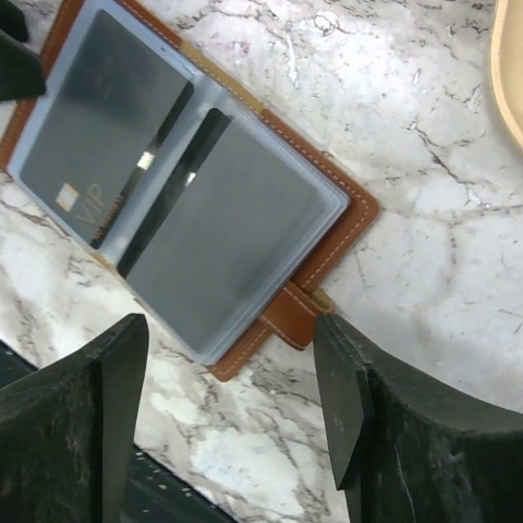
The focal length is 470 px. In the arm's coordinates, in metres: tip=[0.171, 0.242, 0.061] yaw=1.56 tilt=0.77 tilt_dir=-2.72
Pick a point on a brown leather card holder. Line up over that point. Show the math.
Brown leather card holder: pixel (299, 302)
Going straight down, the gripper lands at: (274, 291)
Error right in the image ~ 0.010 m
Error up in the image ~ -0.004 m
Image right, in the arm's axes = (cos(yaw), sin(yaw)) = (cos(1.56), sin(1.56)) = (0.011, 1.000)
Image up, in the arm's axes = (-sin(yaw), cos(yaw)) = (-1.000, 0.011)
Move = error right * image right + error up * image up = 0.010 * (0.011, 1.000) + (-0.004) * (-1.000, 0.011) = (0.004, 0.010) m
Goal = tip + move = (0.171, 0.242) + (0.004, 0.010) = (0.175, 0.252) m
Length of the move = sqrt(0.004**2 + 0.010**2) = 0.011 m
Lined up before moving (within 0.02 m)? 0.011 < 0.02, so yes
